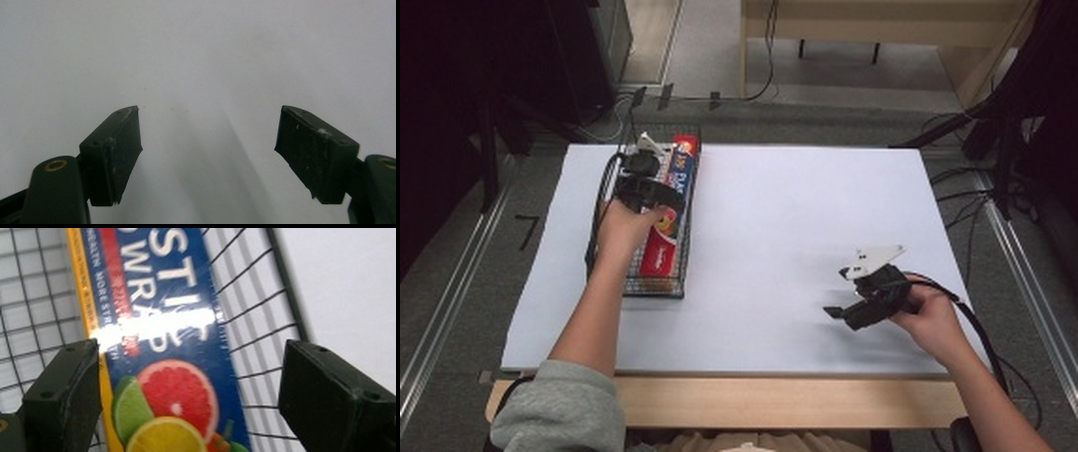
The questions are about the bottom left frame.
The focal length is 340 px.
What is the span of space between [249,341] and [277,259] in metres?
0.052

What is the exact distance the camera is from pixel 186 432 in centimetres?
11.5

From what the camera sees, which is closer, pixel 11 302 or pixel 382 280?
pixel 11 302

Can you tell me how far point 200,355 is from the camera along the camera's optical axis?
0.399ft

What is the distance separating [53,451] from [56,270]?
5.12 inches

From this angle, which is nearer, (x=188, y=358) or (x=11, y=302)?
(x=188, y=358)

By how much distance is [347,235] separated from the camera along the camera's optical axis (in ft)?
0.749

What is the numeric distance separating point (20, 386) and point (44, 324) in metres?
0.034

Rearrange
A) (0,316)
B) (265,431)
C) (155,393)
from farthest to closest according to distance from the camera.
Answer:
(265,431) → (0,316) → (155,393)

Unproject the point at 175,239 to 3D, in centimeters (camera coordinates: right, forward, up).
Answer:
(-0.9, 12.8, 3.7)

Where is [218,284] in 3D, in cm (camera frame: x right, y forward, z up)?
(1.1, 19.7, 3.2)

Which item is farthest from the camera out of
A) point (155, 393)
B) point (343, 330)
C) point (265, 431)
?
point (343, 330)

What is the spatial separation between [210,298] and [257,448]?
0.102m

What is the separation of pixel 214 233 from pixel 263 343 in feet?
0.230

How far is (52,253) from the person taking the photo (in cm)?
17.5

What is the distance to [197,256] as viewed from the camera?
0.424 ft

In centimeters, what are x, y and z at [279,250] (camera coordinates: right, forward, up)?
(4.8, 21.3, 5.4)

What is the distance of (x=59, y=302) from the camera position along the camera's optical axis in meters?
0.171

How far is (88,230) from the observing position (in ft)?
0.391

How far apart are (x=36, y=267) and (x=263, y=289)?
0.423 feet

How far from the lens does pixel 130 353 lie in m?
0.115

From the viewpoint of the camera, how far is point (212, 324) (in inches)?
4.94

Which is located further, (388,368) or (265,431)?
(388,368)
